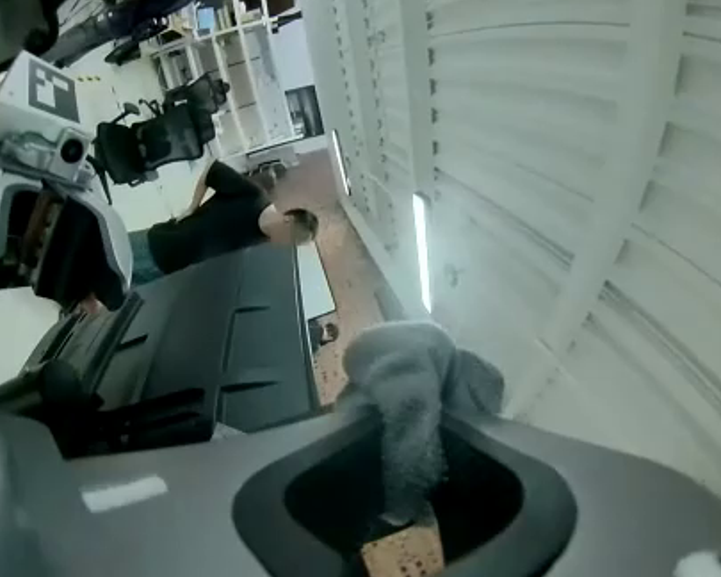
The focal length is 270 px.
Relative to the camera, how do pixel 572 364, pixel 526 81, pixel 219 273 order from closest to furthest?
pixel 219 273 → pixel 526 81 → pixel 572 364

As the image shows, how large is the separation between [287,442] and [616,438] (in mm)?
1948

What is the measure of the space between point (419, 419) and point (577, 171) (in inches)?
53.97

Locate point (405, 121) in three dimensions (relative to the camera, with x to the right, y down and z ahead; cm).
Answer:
(40.6, -171.0, 244.3)

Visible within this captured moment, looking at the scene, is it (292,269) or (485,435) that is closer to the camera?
(485,435)

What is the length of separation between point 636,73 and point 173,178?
183.68 inches

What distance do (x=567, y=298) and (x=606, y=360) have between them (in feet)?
1.456

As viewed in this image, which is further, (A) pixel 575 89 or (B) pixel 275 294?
(A) pixel 575 89

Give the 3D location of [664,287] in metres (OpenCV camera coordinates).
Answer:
(1.164, 0.021, 0.643)

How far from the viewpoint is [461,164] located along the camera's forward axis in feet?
5.942

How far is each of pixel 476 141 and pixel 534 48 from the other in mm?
748

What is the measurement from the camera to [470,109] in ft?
4.779

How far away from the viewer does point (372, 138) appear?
3392 millimetres

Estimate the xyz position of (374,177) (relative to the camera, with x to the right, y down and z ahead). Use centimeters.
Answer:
(17.4, -162.5, 375.1)

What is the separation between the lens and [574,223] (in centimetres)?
102.7

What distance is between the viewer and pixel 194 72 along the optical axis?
3357mm

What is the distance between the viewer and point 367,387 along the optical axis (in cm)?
10.4

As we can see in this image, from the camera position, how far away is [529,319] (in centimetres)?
161.5

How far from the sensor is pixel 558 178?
3.369 feet

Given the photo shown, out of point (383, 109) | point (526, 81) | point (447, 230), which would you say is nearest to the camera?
point (526, 81)

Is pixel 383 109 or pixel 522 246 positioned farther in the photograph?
pixel 383 109

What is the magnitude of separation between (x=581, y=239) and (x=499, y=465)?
1.427m

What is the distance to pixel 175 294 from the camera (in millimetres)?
522
